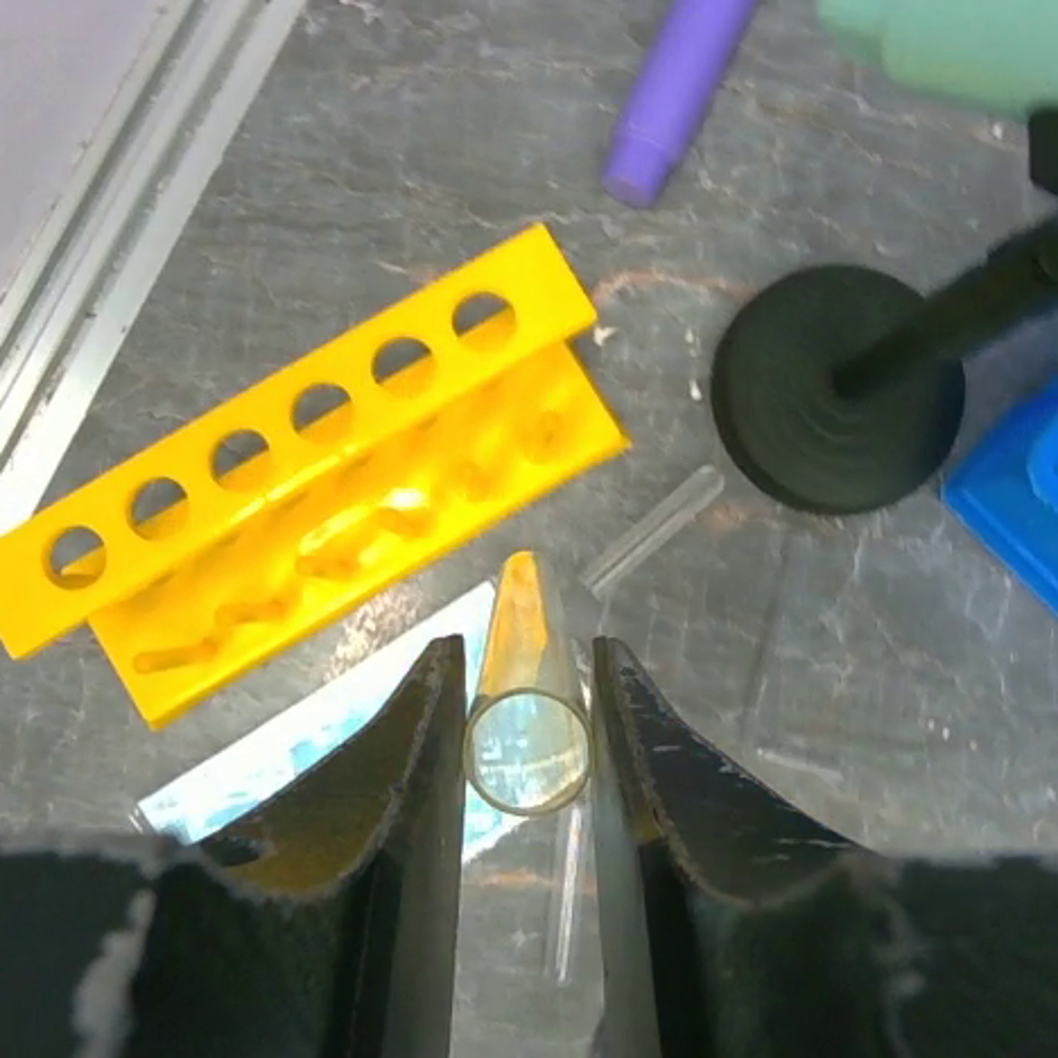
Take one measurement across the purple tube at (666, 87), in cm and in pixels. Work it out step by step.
Actual size ≈ 3.2 cm
Edges: (638, 74), (705, 106)
Size in the image = √((705 − 638)² + (106 − 74)²) = 74 px
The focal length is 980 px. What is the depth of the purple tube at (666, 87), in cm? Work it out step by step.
Depth = focal length × actual size / size in the image = 980 × 3.2 / 74 = 42.4 cm
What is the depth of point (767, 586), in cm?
42.6
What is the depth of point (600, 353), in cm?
42.9
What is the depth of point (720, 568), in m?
0.425
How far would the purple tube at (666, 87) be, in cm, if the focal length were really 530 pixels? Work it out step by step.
Depth = focal length × actual size / size in the image = 530 × 3.2 / 74 = 22.9 cm
